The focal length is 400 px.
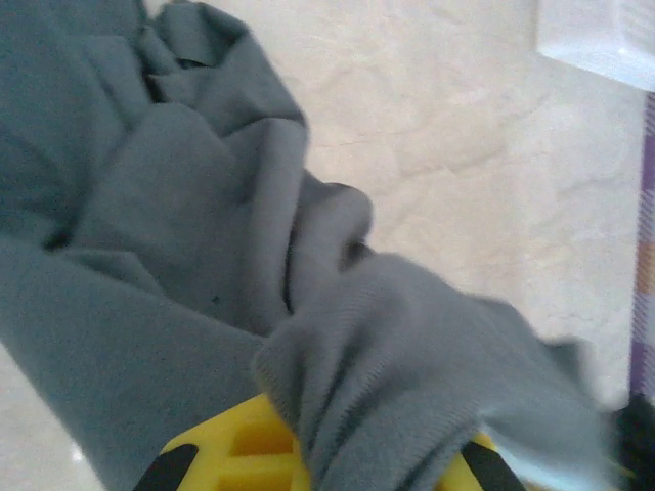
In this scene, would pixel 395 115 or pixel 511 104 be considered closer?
pixel 395 115

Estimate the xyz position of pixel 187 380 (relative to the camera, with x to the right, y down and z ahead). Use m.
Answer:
(-0.064, 0.064, 0.191)

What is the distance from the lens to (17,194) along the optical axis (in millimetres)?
221

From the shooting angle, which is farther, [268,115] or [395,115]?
[395,115]

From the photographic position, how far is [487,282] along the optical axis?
457mm

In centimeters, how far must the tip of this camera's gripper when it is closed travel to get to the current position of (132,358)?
13.4

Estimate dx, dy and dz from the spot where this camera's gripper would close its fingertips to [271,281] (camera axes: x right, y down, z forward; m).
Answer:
(-0.033, -0.013, 0.165)

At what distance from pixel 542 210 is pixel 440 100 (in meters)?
0.206

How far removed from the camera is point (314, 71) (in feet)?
1.100

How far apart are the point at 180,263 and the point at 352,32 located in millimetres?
247

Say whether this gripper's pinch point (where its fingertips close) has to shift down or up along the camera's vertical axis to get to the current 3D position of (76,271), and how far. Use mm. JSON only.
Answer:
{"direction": "up", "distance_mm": 23}

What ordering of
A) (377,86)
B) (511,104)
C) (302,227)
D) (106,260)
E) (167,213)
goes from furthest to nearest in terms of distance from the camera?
(511,104), (377,86), (302,227), (167,213), (106,260)

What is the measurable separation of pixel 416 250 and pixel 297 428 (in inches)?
13.76

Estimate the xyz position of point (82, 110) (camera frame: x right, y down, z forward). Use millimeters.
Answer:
(-146, -83, 242)

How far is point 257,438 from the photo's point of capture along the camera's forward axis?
0.071 meters

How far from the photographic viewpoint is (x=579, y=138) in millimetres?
517

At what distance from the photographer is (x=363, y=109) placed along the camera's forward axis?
0.361 m

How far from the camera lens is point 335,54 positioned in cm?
34.3

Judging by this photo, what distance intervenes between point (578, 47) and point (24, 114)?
19.39 inches

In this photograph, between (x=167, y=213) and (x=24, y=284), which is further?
(x=167, y=213)

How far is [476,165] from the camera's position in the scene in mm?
433

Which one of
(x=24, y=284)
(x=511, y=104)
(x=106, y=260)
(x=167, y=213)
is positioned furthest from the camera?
(x=511, y=104)

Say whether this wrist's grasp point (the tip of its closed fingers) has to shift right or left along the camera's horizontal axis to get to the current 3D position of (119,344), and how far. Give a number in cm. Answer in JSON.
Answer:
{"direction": "left", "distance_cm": 9.8}

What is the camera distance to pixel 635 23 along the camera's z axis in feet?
1.206

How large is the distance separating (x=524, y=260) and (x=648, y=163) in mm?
350

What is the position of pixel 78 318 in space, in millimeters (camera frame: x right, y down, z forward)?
(-116, 34, 190)

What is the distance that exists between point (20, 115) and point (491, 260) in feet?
1.447
